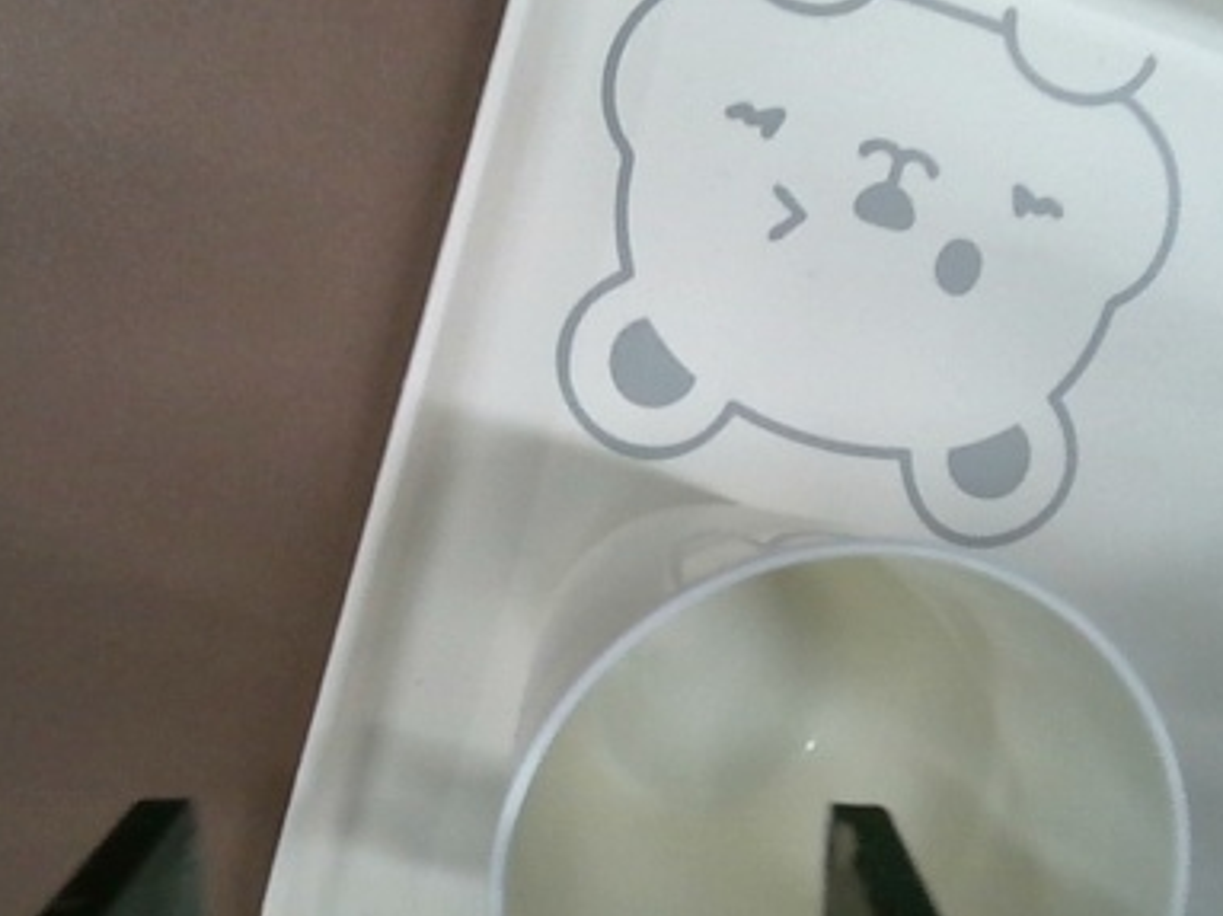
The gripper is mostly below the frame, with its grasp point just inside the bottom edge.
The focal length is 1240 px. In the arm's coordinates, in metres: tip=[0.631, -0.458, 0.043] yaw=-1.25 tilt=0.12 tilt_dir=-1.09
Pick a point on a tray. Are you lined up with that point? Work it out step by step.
Tray: pixel (908, 199)
Going straight down, the gripper lands at: (510, 886)
Error right in the picture ~ 0.072 m
Error up in the picture ~ 0.095 m
Picture right, in the arm's axes = (cos(yaw), sin(yaw)) = (cos(-1.25), sin(-1.25)) = (0.315, -0.949)
Picture up, in the arm's axes = (-sin(yaw), cos(yaw)) = (0.949, 0.315)
Move = error right * picture right + error up * picture up = 0.072 * (0.315, -0.949) + 0.095 * (0.949, 0.315) = (0.113, -0.038) m
Target = tip + move = (0.631, -0.458) + (0.113, -0.038) = (0.744, -0.496) m
Length of the move = sqrt(0.113**2 + (-0.038)**2) = 0.119 m
Lined up (within 0.02 m)? 0.119 >= 0.02, so no
